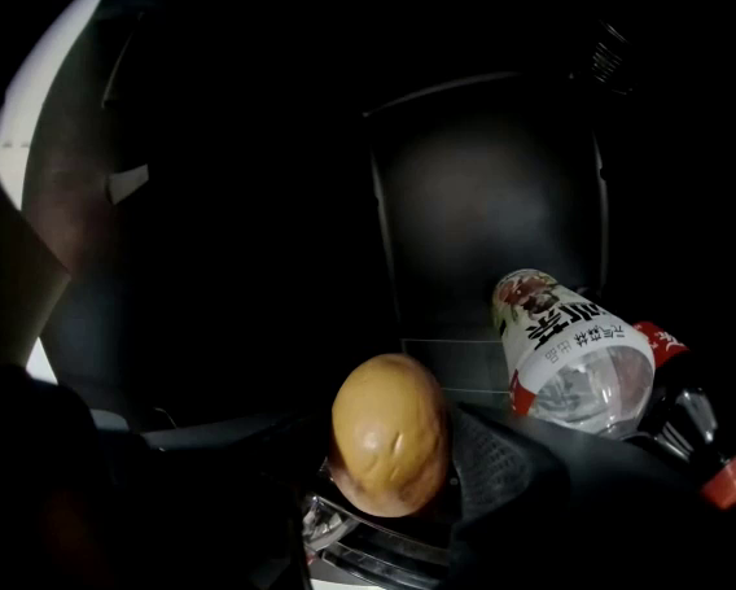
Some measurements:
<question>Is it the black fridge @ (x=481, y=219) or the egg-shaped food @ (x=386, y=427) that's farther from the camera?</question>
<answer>black fridge</answer>
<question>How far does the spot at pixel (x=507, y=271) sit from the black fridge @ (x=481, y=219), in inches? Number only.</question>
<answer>2.8</answer>
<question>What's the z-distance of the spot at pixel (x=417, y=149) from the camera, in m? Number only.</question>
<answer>0.228</answer>
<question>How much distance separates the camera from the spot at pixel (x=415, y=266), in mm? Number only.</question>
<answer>267</answer>
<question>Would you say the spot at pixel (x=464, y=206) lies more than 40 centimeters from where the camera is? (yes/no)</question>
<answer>no</answer>
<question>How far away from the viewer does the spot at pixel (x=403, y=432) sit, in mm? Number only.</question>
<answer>64</answer>
